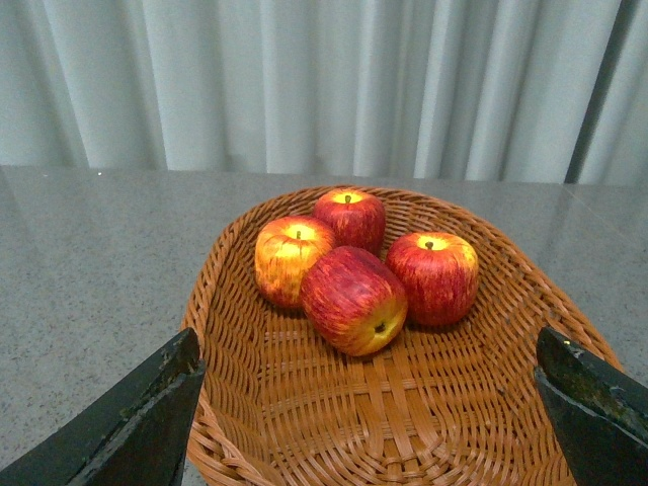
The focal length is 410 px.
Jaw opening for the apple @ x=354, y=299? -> Approximately 7.4 centimetres.
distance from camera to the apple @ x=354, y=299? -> 25.4 centimetres.
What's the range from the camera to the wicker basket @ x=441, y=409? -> Its depth is about 25.1 centimetres.
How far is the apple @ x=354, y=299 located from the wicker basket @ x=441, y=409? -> I get 8.8 centimetres.
